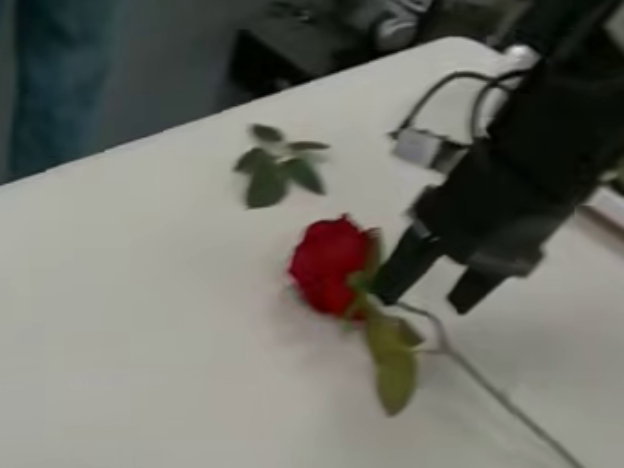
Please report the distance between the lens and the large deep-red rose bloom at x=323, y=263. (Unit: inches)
roughly 22.5 in
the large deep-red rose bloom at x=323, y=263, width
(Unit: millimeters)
roughly 52 mm
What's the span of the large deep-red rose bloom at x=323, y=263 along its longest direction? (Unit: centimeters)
roughly 7.7 cm
